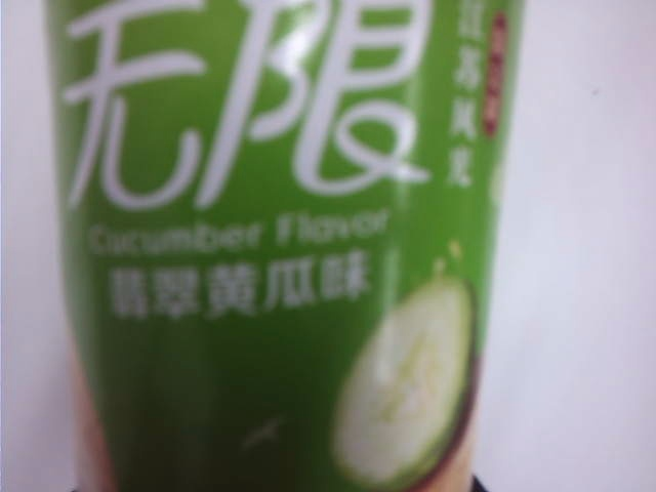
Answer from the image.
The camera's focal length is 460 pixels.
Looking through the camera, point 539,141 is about 14.6 centimetres away.
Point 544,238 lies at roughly 14.9 centimetres from the camera.
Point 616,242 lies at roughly 15.3 centimetres from the camera.
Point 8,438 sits 12.7 centimetres from the camera.
